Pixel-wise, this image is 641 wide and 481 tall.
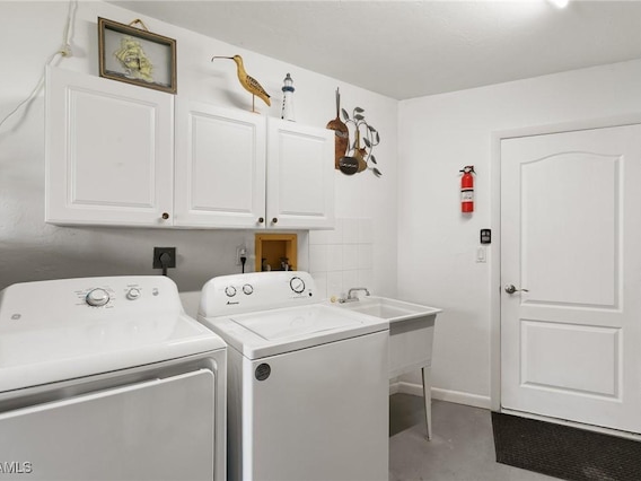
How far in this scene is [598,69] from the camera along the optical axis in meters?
2.47

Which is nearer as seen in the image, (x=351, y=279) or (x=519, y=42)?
(x=519, y=42)

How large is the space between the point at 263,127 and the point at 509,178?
1.92m

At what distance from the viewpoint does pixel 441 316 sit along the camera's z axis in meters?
3.00

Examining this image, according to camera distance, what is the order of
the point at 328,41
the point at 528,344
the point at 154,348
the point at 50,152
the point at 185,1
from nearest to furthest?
the point at 154,348 → the point at 50,152 → the point at 185,1 → the point at 328,41 → the point at 528,344

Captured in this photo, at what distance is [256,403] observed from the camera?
132 centimetres

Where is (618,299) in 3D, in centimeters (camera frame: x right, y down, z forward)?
(197, 39, 244)

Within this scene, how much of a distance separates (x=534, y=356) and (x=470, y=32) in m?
2.23

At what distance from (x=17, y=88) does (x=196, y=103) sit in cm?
74

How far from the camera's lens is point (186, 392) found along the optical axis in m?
1.16

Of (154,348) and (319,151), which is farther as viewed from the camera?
(319,151)

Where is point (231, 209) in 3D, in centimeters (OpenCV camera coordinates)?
(-44, -15, 178)

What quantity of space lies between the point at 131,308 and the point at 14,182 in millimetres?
738

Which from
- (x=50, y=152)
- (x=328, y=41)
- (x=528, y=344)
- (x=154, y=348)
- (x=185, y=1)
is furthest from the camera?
(x=528, y=344)

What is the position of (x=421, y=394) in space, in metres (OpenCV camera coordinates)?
(0.83, 1.27, 3.00)

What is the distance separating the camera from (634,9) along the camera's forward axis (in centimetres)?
183

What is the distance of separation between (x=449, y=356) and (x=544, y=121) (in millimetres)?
1895

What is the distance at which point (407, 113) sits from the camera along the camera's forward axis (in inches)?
123

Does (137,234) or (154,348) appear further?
(137,234)

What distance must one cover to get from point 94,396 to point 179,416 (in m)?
0.26

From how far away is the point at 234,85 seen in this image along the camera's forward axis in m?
2.16

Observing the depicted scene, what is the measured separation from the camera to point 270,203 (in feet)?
6.29

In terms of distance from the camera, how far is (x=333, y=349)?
153 cm
